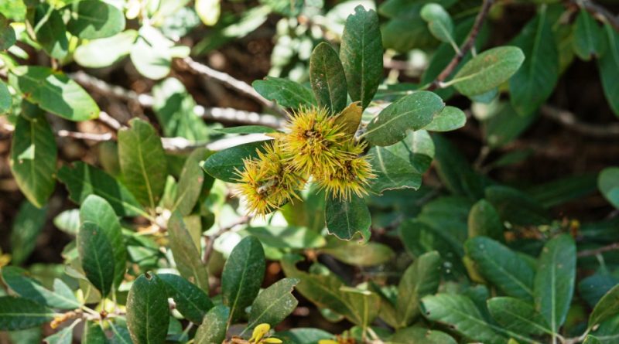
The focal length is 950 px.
How far away does the cluster of spiny burs sit from the point where this was shot? Tell me briefly.
Roughly 413 millimeters from the viewpoint.
How far away does the spiny yellow bur seen at 268,181 sit from the point where this was shot? Tell me briefly.
Roughly 420 millimeters from the viewpoint.
How far away does point 76,21 sit from the point where this was shot? Tell me briefly.
Roughly 514 millimeters from the viewpoint.
How far away does point 22,155 sit from the point where this was shot? Tell me briefly.
Roughly 544 millimeters from the viewpoint.
How far away does point 271,192 sit from the point where this was shot? Tell me briefly.
Roughly 421 millimeters from the viewpoint.
How far away does point 266,88 sit from the point where this was shot? Tell me briefly.
Roughly 442 millimeters from the viewpoint.
what is distance between the cluster of spiny burs seen at 305,162 and the spiny yellow bur seen at 268,181
Tell me briefly.
Best guess: 19 millimeters.
